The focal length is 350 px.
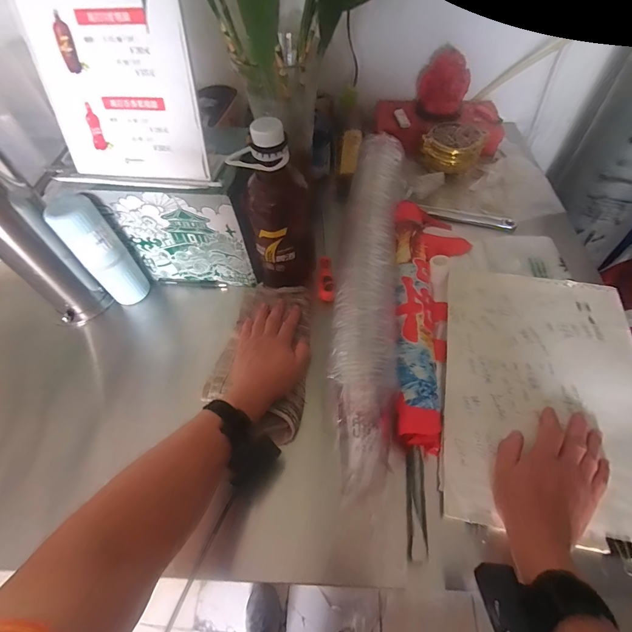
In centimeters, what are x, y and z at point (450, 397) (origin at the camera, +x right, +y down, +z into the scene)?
(18.7, 11.2, 49.0)

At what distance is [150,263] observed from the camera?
0.634 meters

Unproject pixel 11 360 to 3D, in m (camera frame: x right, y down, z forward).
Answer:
(-1.034, 0.150, 1.202)

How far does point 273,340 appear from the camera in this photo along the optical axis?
1.764 ft

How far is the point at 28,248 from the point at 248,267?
33.6cm

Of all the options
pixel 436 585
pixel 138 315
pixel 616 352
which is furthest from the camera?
pixel 436 585

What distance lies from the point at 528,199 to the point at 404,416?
55.9cm

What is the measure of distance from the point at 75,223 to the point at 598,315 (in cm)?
76.2

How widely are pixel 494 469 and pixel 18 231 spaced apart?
738mm

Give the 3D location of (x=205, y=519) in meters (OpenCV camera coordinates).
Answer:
(-0.122, 0.224, 0.390)

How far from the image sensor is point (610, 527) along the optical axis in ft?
1.315

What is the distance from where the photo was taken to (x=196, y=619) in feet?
3.483

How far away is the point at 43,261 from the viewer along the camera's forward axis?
0.575 metres

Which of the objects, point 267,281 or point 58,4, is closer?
point 58,4

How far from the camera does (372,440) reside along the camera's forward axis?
415 millimetres

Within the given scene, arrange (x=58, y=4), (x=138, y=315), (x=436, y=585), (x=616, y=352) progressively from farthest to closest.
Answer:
1. (x=436, y=585)
2. (x=138, y=315)
3. (x=616, y=352)
4. (x=58, y=4)

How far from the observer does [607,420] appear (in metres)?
0.455

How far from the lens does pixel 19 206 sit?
20.09 inches

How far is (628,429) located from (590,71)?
77.3 cm

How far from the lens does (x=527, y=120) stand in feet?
2.837

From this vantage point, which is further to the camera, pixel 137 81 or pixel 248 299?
pixel 248 299

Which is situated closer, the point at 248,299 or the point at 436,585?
the point at 248,299

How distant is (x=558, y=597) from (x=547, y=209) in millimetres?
653
